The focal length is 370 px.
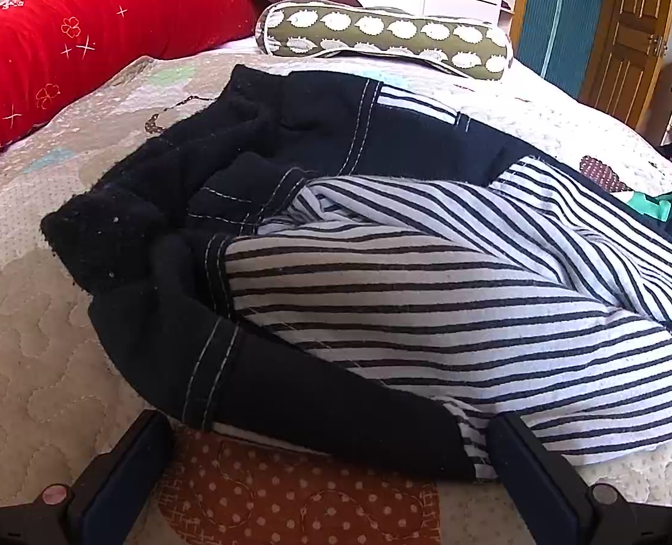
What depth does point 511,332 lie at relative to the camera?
0.349ft

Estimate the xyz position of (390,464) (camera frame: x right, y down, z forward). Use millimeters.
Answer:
(14, 50, 87)

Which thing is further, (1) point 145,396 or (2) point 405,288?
(2) point 405,288

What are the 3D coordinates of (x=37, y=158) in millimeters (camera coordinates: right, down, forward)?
(-252, -105, 232)

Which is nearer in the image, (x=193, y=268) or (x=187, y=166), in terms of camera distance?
(x=193, y=268)

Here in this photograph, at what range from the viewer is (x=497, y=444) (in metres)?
0.09

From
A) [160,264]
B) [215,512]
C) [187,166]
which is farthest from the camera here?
[187,166]

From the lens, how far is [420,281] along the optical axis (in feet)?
0.36

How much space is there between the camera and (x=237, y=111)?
0.17 meters

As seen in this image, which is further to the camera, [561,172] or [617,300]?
[561,172]

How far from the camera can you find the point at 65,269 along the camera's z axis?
0.14 meters

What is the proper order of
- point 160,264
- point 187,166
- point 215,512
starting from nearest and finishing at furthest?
1. point 215,512
2. point 160,264
3. point 187,166

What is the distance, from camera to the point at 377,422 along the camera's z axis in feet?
0.29

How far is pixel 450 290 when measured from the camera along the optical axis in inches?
4.28

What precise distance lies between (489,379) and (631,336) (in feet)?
0.21

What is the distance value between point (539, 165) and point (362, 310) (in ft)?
0.39

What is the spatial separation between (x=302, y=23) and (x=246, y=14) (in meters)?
0.28

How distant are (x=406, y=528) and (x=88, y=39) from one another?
0.55 metres

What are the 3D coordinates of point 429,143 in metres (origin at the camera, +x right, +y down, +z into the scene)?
(0.045, -0.063, 0.170)

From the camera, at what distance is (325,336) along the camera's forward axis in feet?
0.36

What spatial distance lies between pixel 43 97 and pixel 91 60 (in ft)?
0.28

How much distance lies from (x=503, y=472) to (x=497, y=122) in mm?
334

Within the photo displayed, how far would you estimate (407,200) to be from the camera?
0.442 ft
